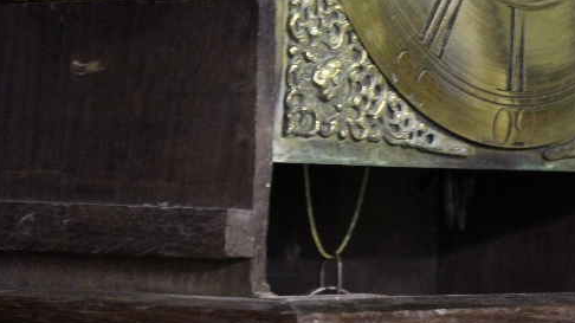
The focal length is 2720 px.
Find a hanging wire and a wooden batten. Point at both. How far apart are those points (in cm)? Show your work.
Hanging wire: at (320, 240), depth: about 164.8 cm
Wooden batten: at (92, 230), depth: about 136.1 cm
Difference across the image: about 11.5 cm
Depth difference = 164.8 - 136.1 = 28.7 cm
Total distance = sqrt(difference across the image^2 + depth difference^2) = sqrt(11.5^2 + 28.7^2) = 30.9 cm
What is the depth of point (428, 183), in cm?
171.6
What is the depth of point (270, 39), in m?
1.34
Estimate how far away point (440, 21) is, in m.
1.44
